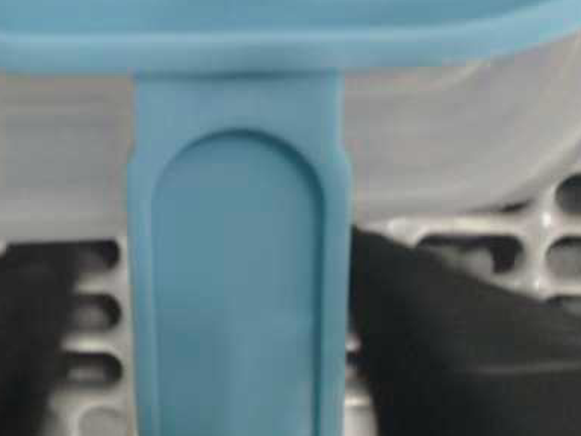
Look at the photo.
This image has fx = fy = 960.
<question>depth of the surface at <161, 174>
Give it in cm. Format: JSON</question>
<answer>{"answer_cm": 12}</answer>
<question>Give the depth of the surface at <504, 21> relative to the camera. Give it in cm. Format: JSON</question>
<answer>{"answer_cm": 10}</answer>
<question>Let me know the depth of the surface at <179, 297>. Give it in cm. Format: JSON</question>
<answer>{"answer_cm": 12}</answer>
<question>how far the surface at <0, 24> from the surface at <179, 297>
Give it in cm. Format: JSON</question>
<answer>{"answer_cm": 4}</answer>
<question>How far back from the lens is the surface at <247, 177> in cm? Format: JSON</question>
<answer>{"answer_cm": 11}</answer>
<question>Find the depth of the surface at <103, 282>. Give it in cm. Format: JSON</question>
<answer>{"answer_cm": 21}</answer>
